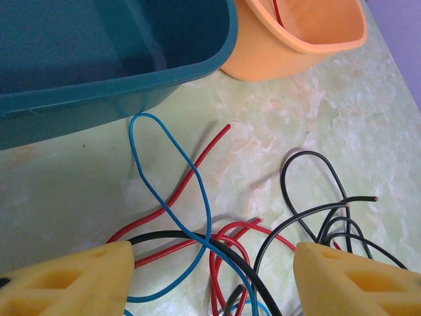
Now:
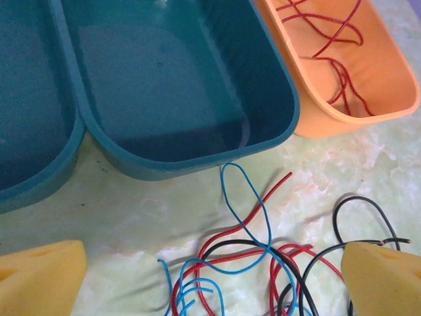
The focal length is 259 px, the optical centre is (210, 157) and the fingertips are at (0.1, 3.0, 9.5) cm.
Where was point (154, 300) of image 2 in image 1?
out of view
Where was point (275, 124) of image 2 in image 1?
[203, 44]
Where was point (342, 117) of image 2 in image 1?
[293, 41]
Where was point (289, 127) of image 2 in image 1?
[224, 46]
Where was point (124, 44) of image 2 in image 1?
out of view
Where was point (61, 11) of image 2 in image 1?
out of view
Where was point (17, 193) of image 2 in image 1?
out of view
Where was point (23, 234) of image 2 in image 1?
out of view
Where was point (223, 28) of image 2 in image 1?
out of view
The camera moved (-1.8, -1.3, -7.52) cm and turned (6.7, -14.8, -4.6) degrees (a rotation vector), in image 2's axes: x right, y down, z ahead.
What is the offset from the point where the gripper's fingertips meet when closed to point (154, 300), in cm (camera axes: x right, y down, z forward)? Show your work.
In image 1: out of view, so can't triangulate
Depth by eye ≈ 18.4 cm
Right of the camera = (x - centre x) * depth / focal length = (154 - 210) * 18.4 / 259 = -4.0 cm
Down from the camera = (y - centre y) * depth / focal length = (300 - 157) * 18.4 / 259 = 10.2 cm
From the fingertips = (right, down, depth) - fingertips = (-4.0, 10.2, 18.4) - (0.1, 3.0, 9.5) = (-4.1, 7.2, 8.9) cm
Between the fingers? no
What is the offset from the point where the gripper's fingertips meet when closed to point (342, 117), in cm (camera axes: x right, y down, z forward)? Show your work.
In image 1: (293, 41)
Lens distortion: small
Without the rotation = (293, 41) rotated by (-6.7, 14.8, 4.6) degrees = (378, 74)
Disparity in y = 74 - 117 = -43 px
Pixels from centre = 74 - 157 = -83 px
Depth = (focal length * move down - pixels from centre * move ahead) / disparity = (259 * (-1.3) - (-83) * (-7.52)) / (-43) = (-336.7 - 624.16) / (-43) = -960.86 / (-43) = 22.3 cm
Right of the camera = (x - centre x) * depth / focal length = (342 - 210) * 22.3 / 259 = 11.4 cm
Down from the camera = (y - centre y) * depth / focal length = (117 - 157) * 22.3 / 259 = -3.4 cm
From the fingertips = (right, down, depth) - fingertips = (11.4, -3.4, 22.3) - (0.1, 3.0, 9.5) = (11.3, -6.4, 12.8) cm
Between the fingers? no
